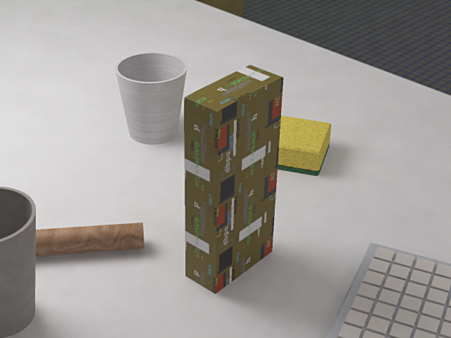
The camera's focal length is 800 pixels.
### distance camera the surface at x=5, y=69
The camera is separated from the surface at x=5, y=69 by 1099 mm.

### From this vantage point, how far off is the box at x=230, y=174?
The depth of the box at x=230, y=174 is 665 mm.

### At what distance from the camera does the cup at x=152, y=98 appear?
Along the camera's viewing axis, the cup at x=152, y=98 is 895 mm out.

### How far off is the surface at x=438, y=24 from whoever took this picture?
In camera coordinates, the surface at x=438, y=24 has a depth of 3592 mm.

